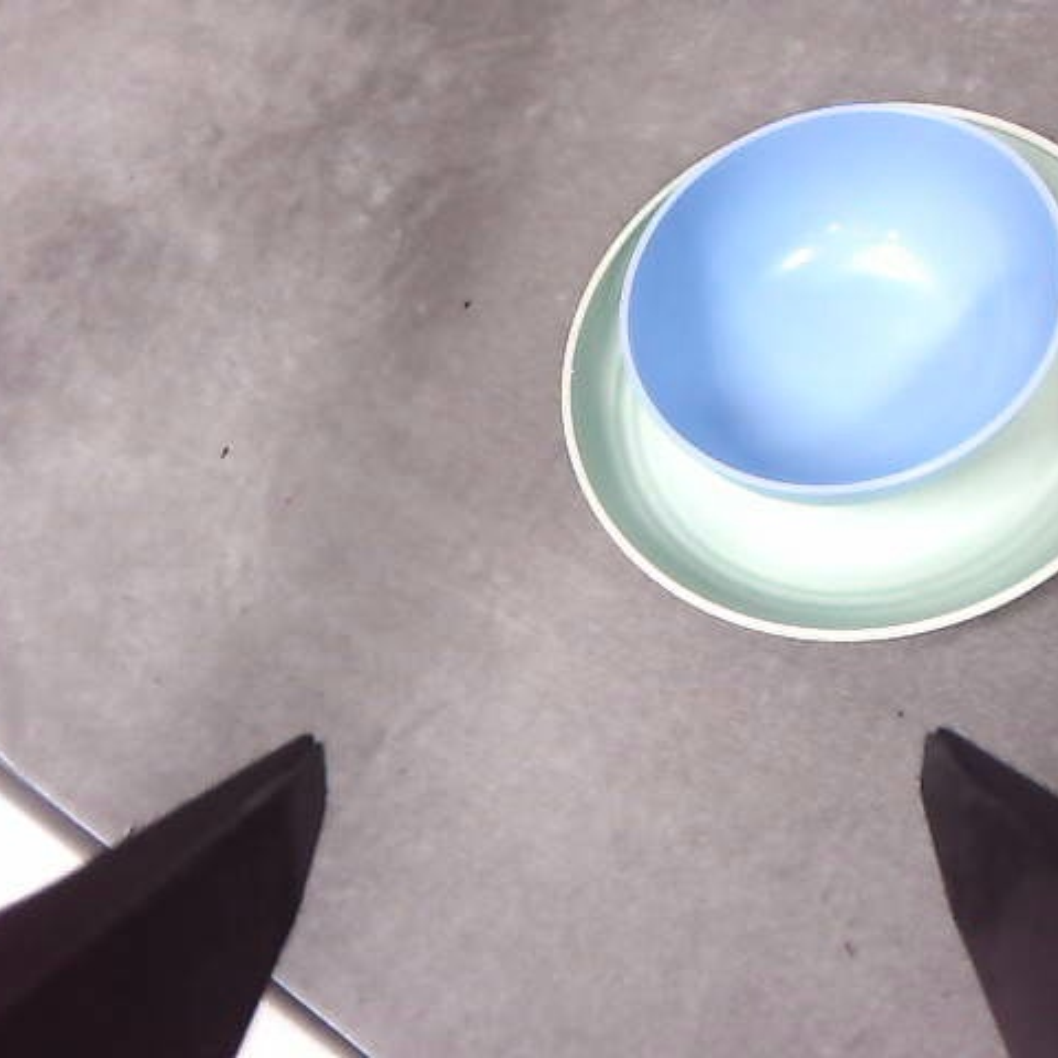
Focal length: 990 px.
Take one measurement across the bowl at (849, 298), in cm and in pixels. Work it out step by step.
True size ≈ 13.7 cm
Opposite edges: (649, 399), (1053, 197)
Size in the image = √((1053 − 649)² + (399 − 197)²) = 452 px
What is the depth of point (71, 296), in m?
0.487
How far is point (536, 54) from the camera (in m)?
0.455
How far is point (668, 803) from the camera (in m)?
0.326
